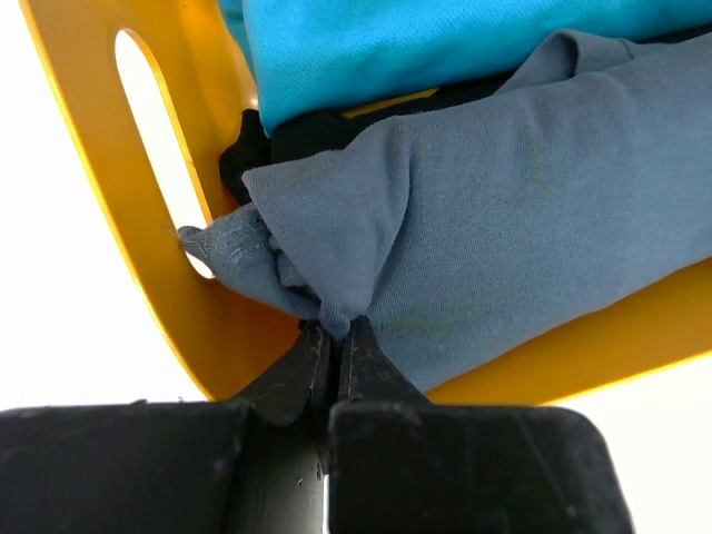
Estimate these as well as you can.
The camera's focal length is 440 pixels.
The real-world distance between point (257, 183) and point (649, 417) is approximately 355 mm.
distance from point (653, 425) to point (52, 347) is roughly 417 mm
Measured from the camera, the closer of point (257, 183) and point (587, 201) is point (257, 183).
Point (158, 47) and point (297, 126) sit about 59 mm from each other.
